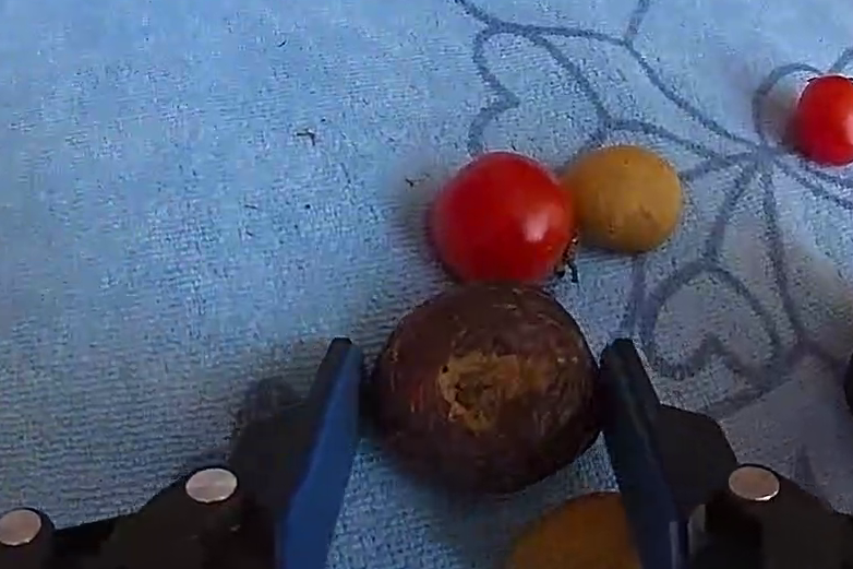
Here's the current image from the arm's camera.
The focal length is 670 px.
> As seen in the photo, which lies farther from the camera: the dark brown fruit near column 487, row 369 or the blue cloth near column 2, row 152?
blue cloth
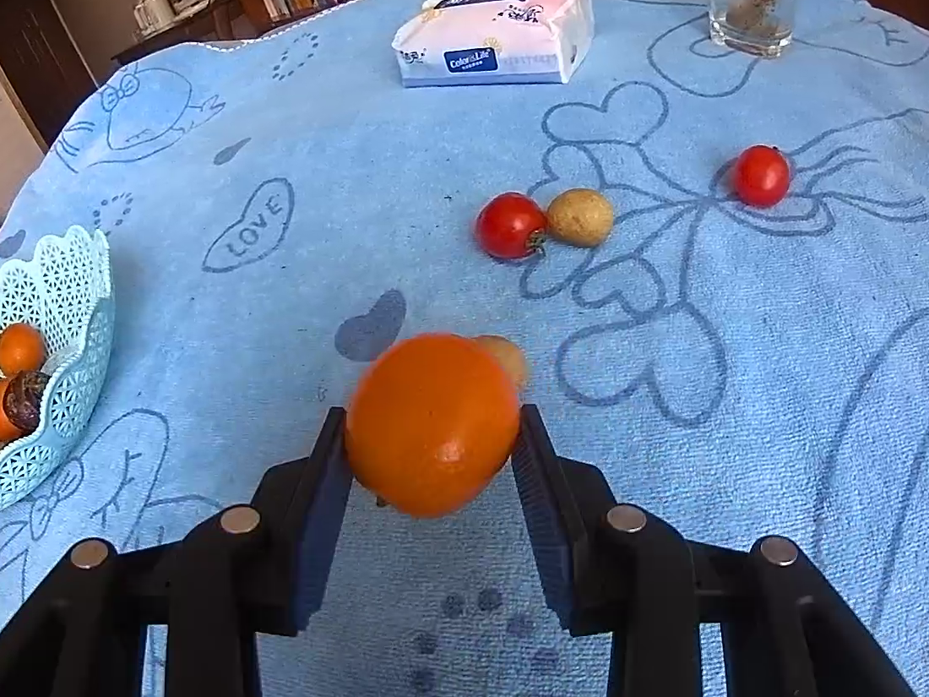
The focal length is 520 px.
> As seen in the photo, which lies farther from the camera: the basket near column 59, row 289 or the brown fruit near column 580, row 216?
basket
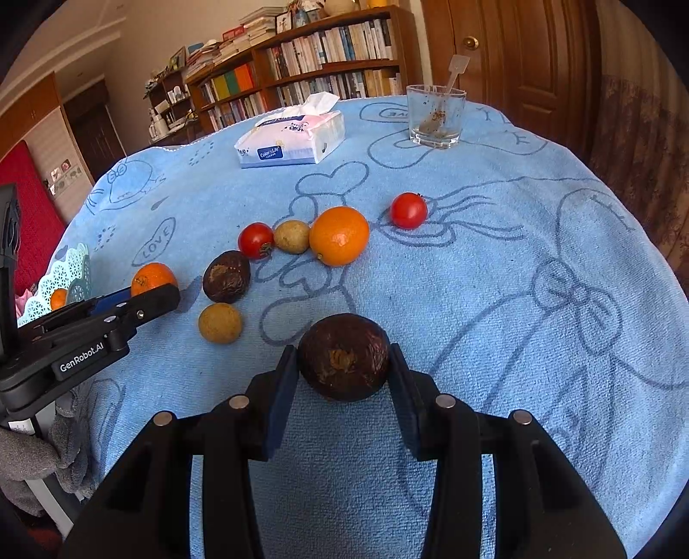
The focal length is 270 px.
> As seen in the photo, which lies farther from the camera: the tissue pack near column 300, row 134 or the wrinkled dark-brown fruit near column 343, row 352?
tissue pack
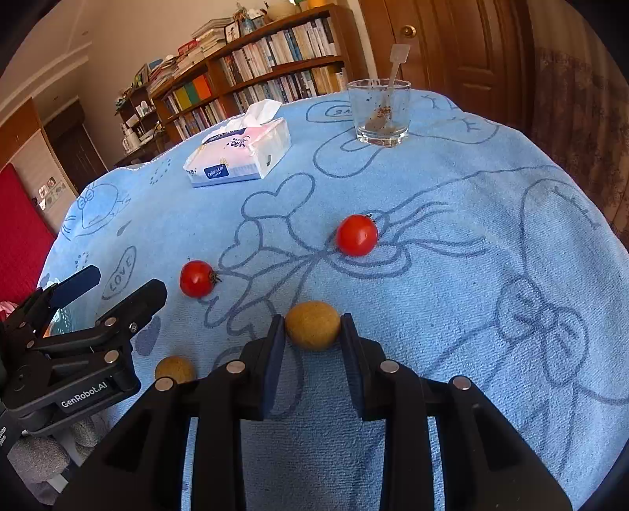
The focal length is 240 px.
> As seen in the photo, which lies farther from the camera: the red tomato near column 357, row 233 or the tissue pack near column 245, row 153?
tissue pack
